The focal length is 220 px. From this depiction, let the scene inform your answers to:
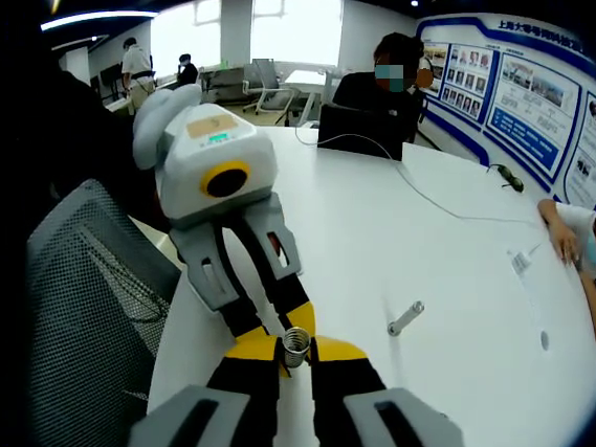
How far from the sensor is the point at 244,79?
331.4cm

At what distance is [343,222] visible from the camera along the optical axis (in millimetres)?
329

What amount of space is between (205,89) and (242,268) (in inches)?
184.44

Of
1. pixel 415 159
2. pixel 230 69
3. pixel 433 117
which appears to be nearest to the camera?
pixel 415 159

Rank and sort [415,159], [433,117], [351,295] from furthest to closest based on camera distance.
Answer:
[433,117]
[415,159]
[351,295]

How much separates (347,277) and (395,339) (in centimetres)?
9.5

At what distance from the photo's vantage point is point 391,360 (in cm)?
18.0

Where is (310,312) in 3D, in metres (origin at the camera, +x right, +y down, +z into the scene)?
(0.009, 0.065, 0.153)

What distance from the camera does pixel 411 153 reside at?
22.90 inches

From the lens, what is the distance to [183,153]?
3.72 inches

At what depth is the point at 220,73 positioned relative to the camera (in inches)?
132.12

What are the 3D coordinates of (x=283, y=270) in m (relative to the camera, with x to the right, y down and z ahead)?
(-0.010, 0.032, 0.148)

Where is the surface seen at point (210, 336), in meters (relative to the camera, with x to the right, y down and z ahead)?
(-0.090, 0.114, 0.190)

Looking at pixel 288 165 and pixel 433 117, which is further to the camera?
pixel 433 117

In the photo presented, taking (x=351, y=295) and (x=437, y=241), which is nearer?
(x=351, y=295)

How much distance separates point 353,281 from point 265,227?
0.149 m

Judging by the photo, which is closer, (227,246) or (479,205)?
(227,246)

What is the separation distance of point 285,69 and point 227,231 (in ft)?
14.655

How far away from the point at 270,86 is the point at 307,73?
1.089 m

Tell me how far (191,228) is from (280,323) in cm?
13.4

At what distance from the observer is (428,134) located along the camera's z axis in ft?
9.939

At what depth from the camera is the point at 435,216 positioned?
36.2 cm

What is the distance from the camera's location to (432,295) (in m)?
0.238
